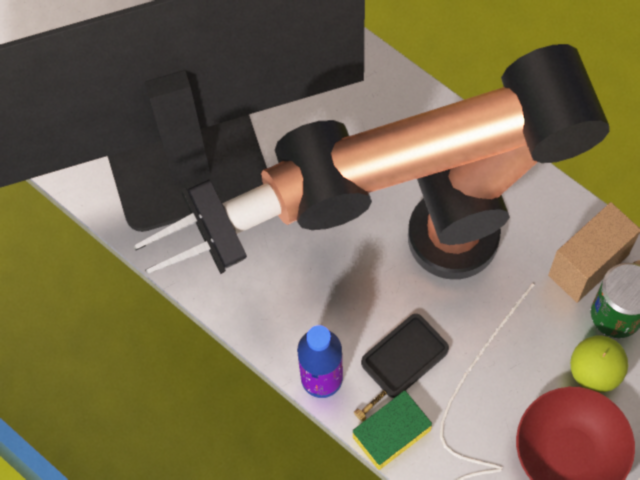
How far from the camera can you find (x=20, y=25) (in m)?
2.19

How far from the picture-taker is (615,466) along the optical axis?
74.23 inches

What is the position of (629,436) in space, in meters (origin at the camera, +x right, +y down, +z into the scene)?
(0.412, 0.262, 1.879)

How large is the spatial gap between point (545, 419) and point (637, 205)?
101.7 cm

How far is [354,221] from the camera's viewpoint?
205.1 centimetres

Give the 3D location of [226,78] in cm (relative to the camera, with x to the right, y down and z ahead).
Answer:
(-12.5, -21.6, 188.9)

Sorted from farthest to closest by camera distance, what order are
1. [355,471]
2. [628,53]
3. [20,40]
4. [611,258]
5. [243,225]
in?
[628,53]
[355,471]
[611,258]
[243,225]
[20,40]

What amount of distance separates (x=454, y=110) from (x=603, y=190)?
3.859 ft

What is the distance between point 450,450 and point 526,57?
1.823 feet

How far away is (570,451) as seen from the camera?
6.271 ft

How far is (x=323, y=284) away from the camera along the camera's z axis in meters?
2.02

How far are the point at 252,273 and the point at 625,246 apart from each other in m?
0.53

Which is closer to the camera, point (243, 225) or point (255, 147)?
point (243, 225)

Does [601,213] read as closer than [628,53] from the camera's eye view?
Yes

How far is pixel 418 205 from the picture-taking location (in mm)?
2021

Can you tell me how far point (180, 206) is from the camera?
80.96 inches

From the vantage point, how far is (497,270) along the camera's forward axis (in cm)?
201.7
